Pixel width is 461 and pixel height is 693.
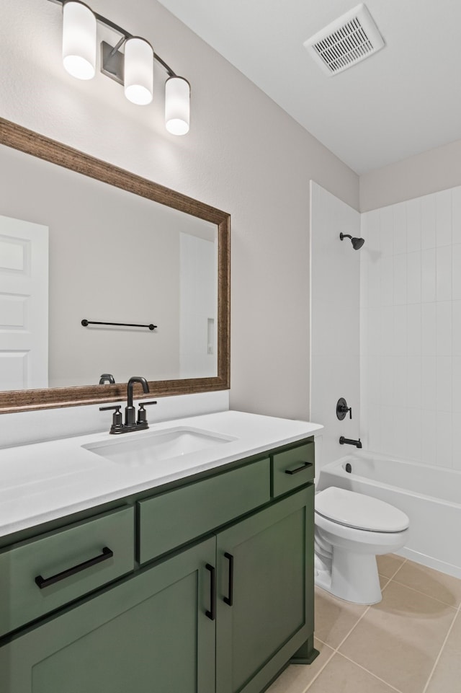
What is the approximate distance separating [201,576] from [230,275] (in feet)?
4.12

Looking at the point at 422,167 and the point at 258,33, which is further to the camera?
the point at 422,167

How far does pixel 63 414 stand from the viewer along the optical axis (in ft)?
4.00

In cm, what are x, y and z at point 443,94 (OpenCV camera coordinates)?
(118, -139, 209)

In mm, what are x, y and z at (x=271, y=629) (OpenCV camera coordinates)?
(132, 914, 1222)

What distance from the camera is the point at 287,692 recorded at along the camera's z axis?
132cm

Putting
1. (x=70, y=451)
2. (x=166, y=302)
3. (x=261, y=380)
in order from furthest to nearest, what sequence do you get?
(x=261, y=380), (x=166, y=302), (x=70, y=451)

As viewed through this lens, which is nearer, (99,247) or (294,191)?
(99,247)

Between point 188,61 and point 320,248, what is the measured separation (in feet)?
4.23

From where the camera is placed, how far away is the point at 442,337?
257cm

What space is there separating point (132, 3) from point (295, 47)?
2.46ft

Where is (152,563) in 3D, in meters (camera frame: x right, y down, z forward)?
(-0.18, 0.50, 0.87)

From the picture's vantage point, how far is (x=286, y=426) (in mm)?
1427

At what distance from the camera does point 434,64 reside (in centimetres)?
187

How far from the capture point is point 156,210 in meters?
1.52

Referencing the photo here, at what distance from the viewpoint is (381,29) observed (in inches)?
64.9

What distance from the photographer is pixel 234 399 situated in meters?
1.84

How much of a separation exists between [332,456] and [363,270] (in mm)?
1454

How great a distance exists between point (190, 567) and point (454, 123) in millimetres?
2811

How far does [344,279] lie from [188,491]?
2211 mm

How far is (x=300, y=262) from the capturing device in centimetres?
229

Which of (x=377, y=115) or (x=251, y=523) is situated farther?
(x=377, y=115)

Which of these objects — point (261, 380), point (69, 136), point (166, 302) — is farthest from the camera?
point (261, 380)
